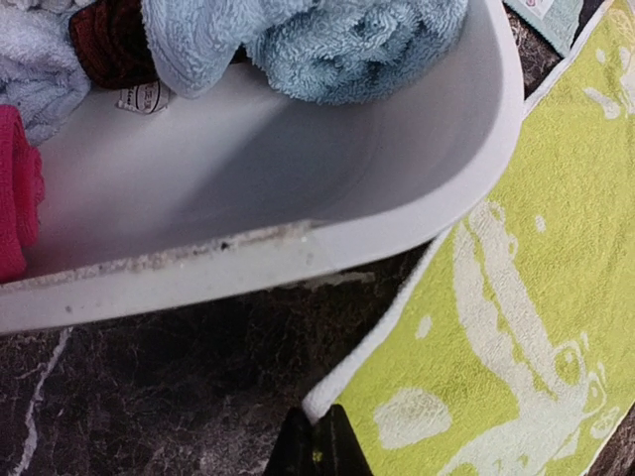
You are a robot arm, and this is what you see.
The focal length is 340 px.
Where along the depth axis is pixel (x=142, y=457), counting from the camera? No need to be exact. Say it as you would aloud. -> Twelve centimetres.
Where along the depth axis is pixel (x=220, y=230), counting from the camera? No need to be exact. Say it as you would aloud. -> Thirteen centimetres.
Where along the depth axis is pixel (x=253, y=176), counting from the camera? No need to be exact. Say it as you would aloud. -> Fourteen centimetres.
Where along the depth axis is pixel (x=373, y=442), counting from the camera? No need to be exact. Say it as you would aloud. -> Thirteen centimetres.
